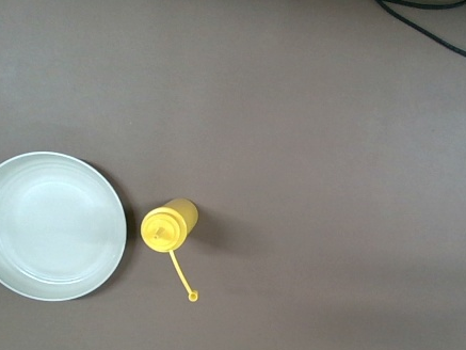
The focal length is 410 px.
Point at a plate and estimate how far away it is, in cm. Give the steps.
Pixel: (48, 229)
Opposite edges: (48, 153), (48, 300)
Span in the image = 300 - 153 = 147 px
Real span ≈ 19.6 cm
Distance = focal length · real span / span in the image = 410 · 19.6 / 147 = 54.7 cm
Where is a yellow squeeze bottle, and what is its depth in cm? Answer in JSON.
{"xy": [166, 224], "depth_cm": 41.9}
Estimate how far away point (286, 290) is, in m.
0.596
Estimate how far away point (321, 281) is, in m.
0.597
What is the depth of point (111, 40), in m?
0.530
